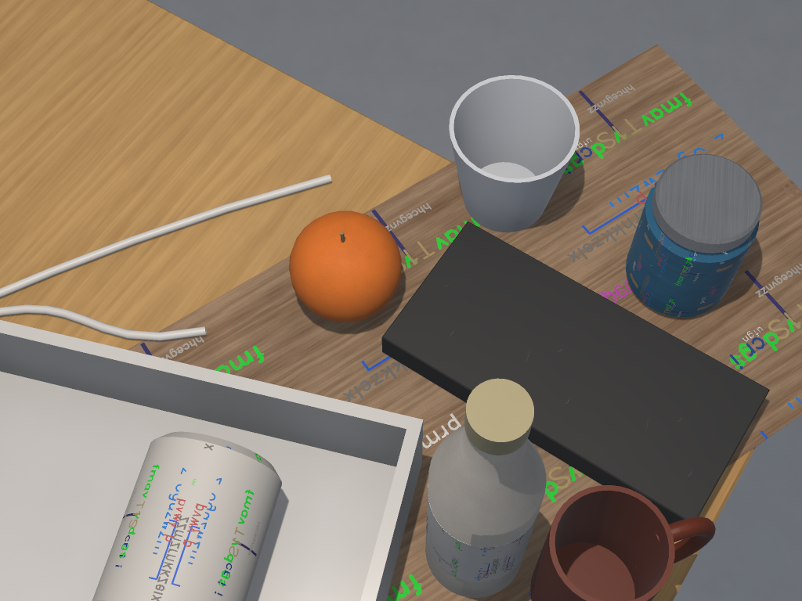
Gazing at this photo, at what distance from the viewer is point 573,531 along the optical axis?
69.1cm

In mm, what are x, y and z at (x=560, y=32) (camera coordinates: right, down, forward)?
(275, -463, 2020)

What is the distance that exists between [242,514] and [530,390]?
0.201 m

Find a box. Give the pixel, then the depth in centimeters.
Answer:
(578, 372), 74.6 centimeters

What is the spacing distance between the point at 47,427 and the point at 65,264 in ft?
0.387

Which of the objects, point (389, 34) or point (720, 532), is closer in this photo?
point (720, 532)

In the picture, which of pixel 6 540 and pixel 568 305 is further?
pixel 568 305

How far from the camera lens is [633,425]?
73.0cm

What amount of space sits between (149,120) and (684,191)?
1.297 ft

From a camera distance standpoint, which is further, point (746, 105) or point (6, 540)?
point (746, 105)

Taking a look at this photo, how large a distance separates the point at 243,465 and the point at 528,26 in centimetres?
150.9

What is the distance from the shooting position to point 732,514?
163.2 centimetres

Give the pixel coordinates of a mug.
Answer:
(612, 548)

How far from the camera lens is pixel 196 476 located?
0.653 meters

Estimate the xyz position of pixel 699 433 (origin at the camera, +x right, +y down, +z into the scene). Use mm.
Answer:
(185, 82, 727)

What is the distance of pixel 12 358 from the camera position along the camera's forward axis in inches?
29.26

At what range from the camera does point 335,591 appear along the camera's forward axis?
0.705 metres

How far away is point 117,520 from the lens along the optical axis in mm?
726

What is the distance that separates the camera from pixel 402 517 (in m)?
0.685
